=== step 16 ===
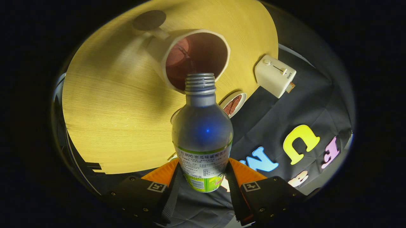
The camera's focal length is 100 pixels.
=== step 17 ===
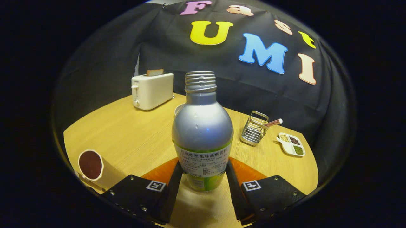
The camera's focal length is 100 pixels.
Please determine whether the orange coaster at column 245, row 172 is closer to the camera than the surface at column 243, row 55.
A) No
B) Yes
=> B) Yes
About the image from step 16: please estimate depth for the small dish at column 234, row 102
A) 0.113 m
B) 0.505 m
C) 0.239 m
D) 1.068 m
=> B) 0.505 m
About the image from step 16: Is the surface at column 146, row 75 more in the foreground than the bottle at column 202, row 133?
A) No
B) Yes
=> A) No
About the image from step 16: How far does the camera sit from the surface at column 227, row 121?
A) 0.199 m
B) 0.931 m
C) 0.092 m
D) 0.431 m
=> C) 0.092 m
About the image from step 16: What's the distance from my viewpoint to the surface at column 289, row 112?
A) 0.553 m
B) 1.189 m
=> A) 0.553 m
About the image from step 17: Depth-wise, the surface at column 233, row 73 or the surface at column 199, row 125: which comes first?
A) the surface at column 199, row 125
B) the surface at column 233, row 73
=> A) the surface at column 199, row 125
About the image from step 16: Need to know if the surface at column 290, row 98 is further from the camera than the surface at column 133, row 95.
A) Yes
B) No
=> A) Yes
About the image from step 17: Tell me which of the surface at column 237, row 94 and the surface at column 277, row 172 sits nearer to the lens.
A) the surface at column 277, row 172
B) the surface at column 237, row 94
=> A) the surface at column 277, row 172
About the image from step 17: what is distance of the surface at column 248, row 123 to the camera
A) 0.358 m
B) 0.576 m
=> A) 0.358 m
